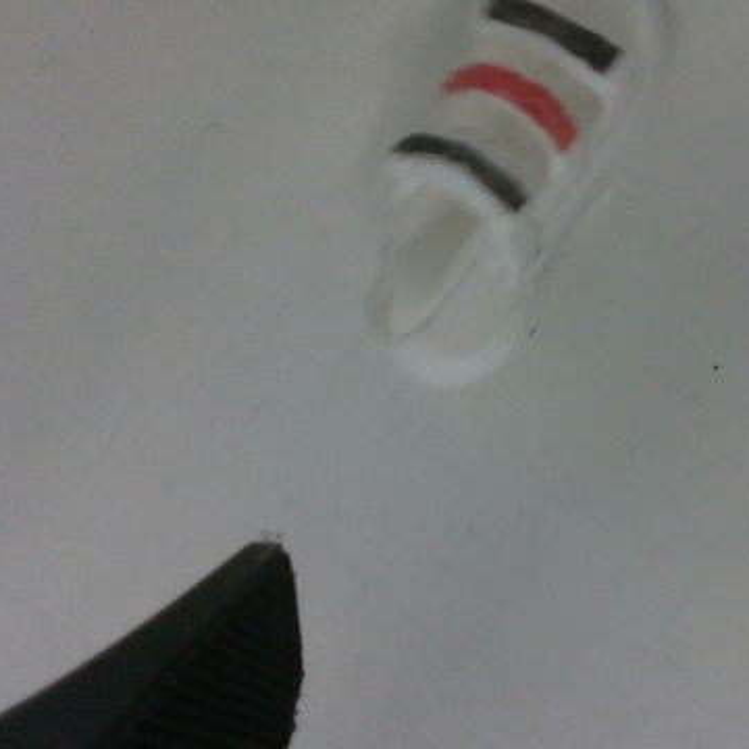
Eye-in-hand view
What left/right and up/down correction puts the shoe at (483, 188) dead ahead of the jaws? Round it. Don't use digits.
Two centimetres to the left, four centimetres up
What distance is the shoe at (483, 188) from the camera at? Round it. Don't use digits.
Twenty-three centimetres
